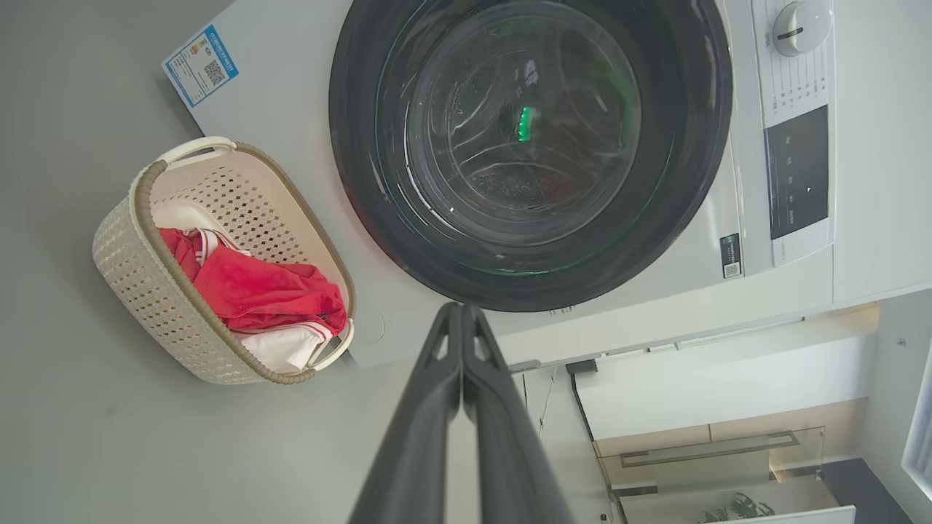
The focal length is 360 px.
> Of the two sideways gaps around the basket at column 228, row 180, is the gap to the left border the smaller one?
Yes.
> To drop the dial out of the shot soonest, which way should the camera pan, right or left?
Left.
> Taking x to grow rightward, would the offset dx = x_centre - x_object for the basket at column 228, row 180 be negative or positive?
Positive.
